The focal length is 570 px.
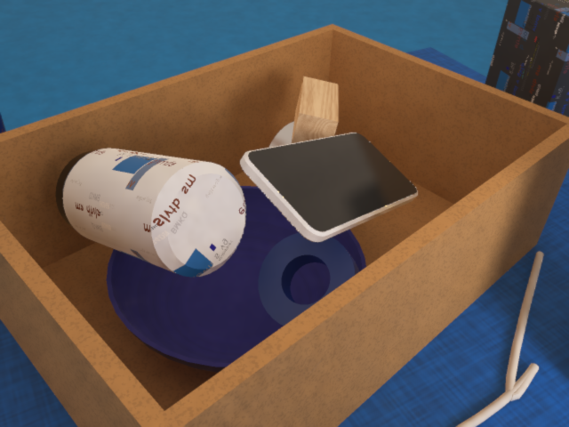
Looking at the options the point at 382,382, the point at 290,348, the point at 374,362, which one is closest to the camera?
the point at 290,348

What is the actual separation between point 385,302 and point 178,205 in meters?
0.125

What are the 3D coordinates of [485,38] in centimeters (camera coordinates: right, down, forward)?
(92.0, -79.8, 260.6)

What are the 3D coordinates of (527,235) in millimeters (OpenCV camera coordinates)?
(198, 18, 464)

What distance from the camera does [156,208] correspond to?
1.003 ft

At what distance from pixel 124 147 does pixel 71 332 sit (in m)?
0.223

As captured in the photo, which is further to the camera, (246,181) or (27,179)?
(246,181)

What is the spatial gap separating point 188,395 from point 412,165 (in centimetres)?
38.2

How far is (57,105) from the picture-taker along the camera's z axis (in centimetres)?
196.9

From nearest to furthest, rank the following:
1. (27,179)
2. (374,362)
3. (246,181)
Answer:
(374,362) < (27,179) < (246,181)

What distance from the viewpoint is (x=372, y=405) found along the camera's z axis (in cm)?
37.1

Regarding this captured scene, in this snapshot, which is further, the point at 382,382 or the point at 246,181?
the point at 246,181

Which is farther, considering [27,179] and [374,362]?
[27,179]

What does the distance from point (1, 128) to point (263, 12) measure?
2453 mm

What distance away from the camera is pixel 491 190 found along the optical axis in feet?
1.169

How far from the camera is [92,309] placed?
421mm

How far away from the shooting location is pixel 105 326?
0.409 m

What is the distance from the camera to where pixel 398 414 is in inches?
14.40

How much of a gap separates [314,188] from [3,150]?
21.1cm

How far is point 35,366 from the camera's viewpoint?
1.250ft

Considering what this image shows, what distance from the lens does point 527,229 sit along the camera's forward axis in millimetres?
456

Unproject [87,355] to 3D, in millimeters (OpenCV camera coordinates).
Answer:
(-86, 62, 248)

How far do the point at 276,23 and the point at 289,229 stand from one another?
2362 mm
